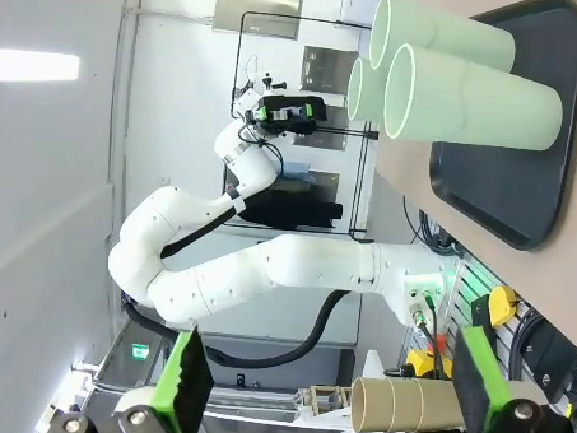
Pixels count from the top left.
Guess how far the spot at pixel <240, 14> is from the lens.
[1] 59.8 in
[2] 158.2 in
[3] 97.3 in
[2]
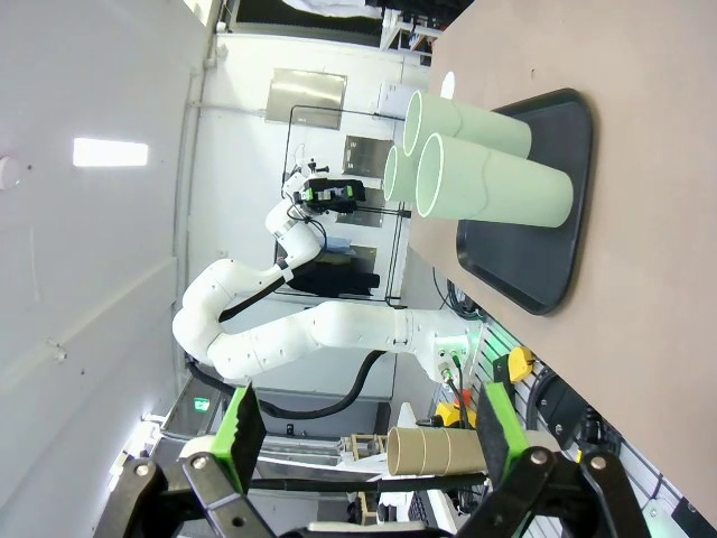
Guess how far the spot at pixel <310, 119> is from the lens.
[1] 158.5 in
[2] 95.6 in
[1]
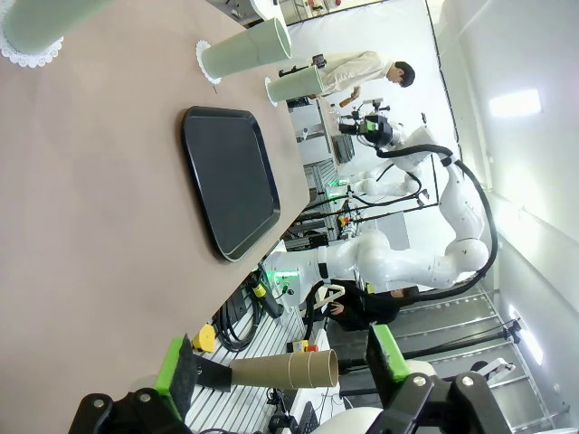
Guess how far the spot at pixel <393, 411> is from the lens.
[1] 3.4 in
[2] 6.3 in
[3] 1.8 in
[1]
